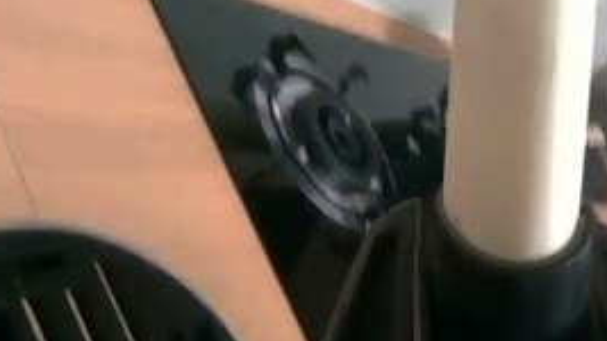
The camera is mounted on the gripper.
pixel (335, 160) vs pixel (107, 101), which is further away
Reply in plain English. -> I'd go with pixel (335, 160).
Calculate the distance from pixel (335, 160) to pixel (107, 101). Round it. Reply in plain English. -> Roughly 9 inches.
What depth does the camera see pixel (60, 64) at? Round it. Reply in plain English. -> Pixel (60, 64) sits about 21 inches away.
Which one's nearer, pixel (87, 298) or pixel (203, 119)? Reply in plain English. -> pixel (87, 298)
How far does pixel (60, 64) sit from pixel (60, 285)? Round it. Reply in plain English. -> About 13 inches, straight-line.
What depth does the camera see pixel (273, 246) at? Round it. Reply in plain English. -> Its depth is about 23 inches.
